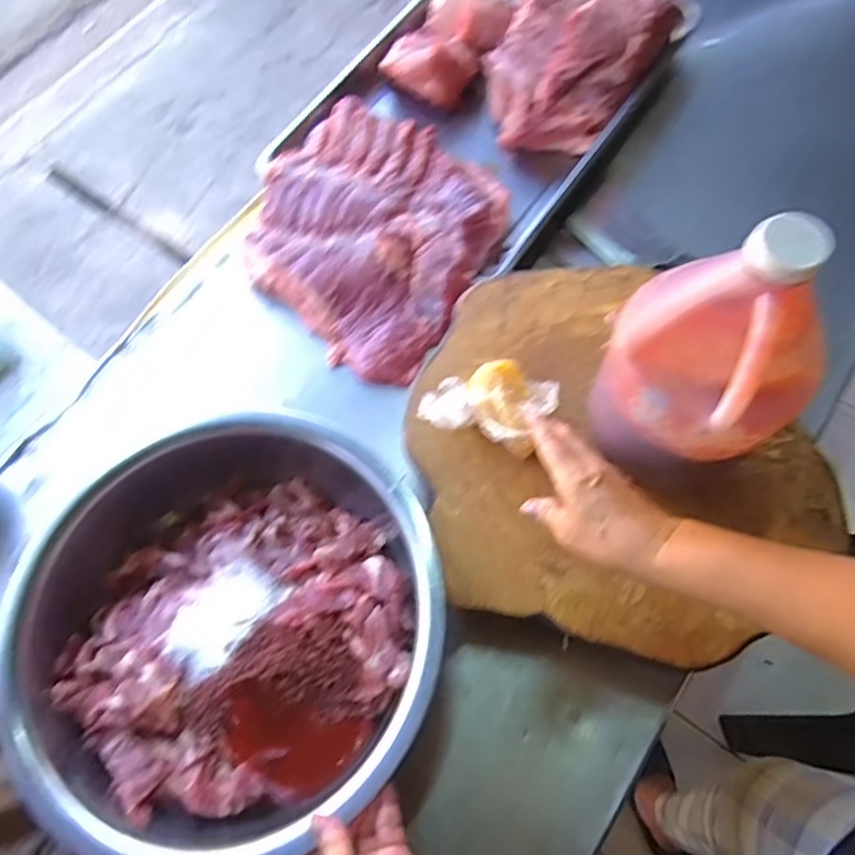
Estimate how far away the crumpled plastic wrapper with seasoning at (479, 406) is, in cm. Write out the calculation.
Endpoints: (418, 407), (534, 450)
Physical size ~ 12.0 cm
Size in pixels = sqrt((534 - 418)**2 + (450 - 407)**2) = 124 px
Focal length ~ 630 px
Distance from the camera = focal length * physical size / size in pixels = 630 * 12.0 / 124 = 61.0 cm
